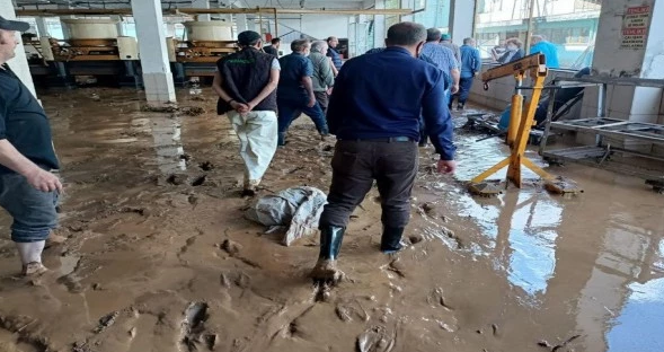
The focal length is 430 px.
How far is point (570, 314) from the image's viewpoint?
2334mm

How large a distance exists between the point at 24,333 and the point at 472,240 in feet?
9.13

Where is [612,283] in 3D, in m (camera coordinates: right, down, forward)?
(1.71, 0.65, 2.62)

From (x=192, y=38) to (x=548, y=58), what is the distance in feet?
31.7

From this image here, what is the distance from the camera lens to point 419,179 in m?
4.63

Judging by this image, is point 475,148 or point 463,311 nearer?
point 463,311

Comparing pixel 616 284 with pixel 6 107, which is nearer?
pixel 6 107

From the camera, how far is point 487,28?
1124 cm

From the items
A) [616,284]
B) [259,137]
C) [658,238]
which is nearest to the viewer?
[616,284]

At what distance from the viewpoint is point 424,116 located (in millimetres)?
2550

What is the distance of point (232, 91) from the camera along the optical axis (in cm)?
389

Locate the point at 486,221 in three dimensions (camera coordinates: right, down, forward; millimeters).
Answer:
(1274, 375, 3555)

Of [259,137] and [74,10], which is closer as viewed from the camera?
[259,137]

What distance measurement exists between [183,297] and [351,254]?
1.11m

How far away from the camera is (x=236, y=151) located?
5.86m

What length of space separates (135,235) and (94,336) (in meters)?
1.22

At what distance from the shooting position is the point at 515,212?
375cm

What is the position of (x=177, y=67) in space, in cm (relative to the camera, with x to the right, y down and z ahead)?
(-473, -334, 1324)

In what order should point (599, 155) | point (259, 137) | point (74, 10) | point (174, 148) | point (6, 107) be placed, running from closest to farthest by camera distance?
point (6, 107) → point (259, 137) → point (599, 155) → point (174, 148) → point (74, 10)

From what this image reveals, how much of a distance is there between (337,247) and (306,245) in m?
0.53

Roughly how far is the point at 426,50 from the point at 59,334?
16.9 feet

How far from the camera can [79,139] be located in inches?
263

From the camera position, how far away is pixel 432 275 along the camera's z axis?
2.70 metres
